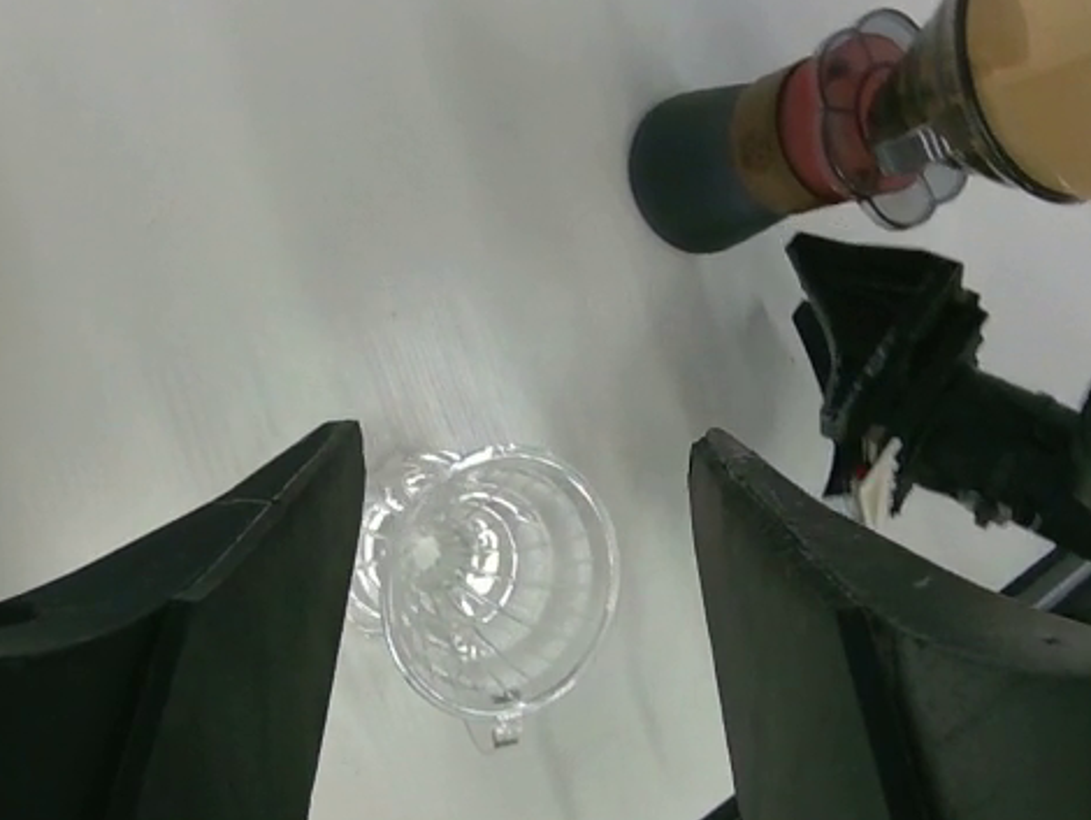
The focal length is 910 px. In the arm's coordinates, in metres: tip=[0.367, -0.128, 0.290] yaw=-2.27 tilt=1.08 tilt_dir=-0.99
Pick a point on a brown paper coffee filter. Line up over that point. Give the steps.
Brown paper coffee filter: at (1068, 42)
Spot straight below the gripper: (233, 461)
Gap right in the image ≈ 0.245 m
Gap up in the image ≈ 0.146 m
Image right, in the arm's axes = (cos(yaw), sin(yaw)) = (cos(-2.27), sin(-2.27)) = (-0.644, -0.765)
Image up, in the arm's axes = (-sin(yaw), cos(yaw)) = (0.765, -0.644)
Move = gap right × image right + gap up × image up = 0.245 × (-0.644, -0.765) + 0.146 × (0.765, -0.644) = (-0.046, -0.281) m
New position = tip + move = (0.367, -0.128) + (-0.046, -0.281) = (0.321, -0.409) m
Length of the move = √((-0.046)² + (-0.281)²) = 0.285 m
Lined up to begin with (within 0.02 m)? 0.285 ≥ 0.02, so no
